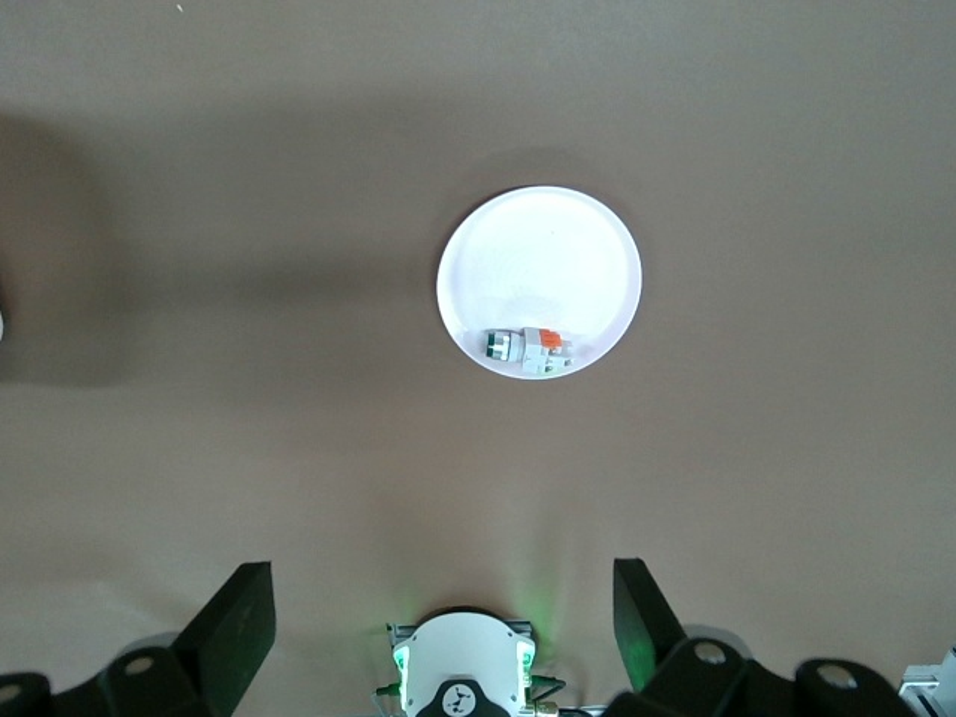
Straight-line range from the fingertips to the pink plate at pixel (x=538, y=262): 15.7 inches.
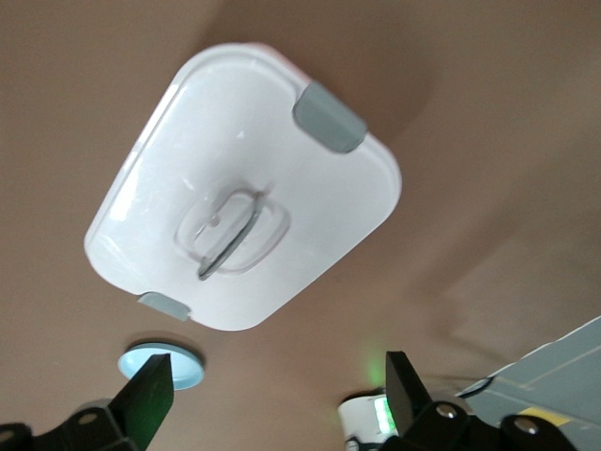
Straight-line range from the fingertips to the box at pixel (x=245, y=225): 8.5 inches.
